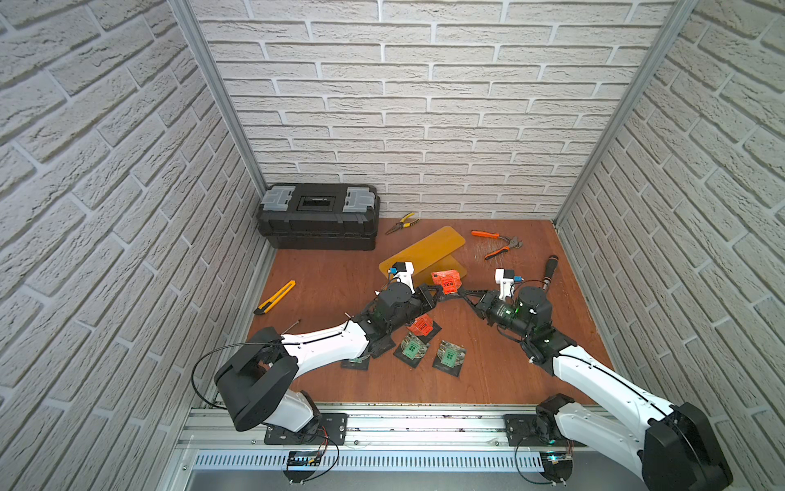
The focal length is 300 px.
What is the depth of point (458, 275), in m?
0.830
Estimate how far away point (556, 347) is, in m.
0.602
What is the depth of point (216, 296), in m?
0.872
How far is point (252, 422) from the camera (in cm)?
43.9
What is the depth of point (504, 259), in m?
1.109
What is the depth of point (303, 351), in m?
0.482
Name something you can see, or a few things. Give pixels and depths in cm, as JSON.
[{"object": "black orange screwdriver handle", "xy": [552, 262], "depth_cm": 108.1}, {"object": "black plastic toolbox", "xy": [344, 217], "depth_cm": 100.3}, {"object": "yellow utility knife", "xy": [275, 296], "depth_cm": 98.6}, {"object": "yellow black pliers", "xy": [395, 228], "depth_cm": 119.8}, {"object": "orange black pliers", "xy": [513, 243], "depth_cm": 114.5}]
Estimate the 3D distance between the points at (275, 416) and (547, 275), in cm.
93.5
